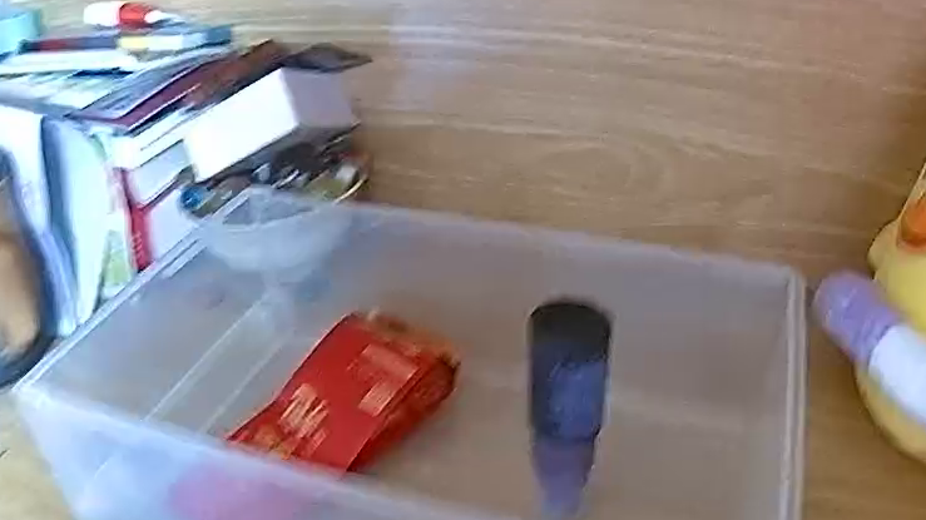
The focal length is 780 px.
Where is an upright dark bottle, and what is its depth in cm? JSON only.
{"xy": [567, 381], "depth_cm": 23.8}
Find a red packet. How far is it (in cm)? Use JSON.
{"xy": [353, 406], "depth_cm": 31.9}
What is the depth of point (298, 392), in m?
0.329
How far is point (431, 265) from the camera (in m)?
0.347
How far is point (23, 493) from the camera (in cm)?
30.2
